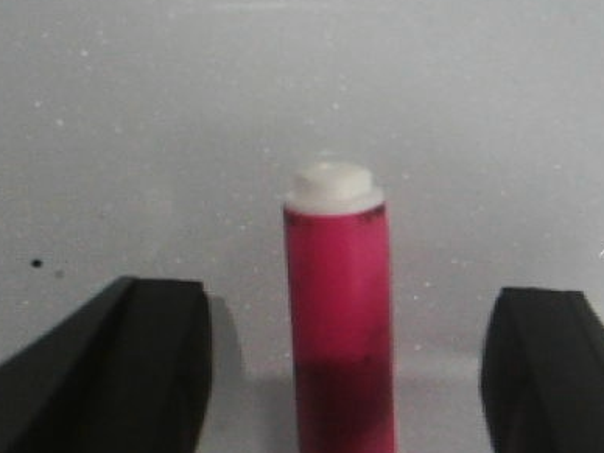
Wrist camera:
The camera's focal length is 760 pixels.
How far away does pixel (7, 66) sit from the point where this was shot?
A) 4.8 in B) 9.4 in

A

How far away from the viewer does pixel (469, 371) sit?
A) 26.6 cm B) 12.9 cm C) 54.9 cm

B

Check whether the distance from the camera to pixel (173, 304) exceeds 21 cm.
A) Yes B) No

B

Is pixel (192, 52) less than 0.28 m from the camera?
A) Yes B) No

A

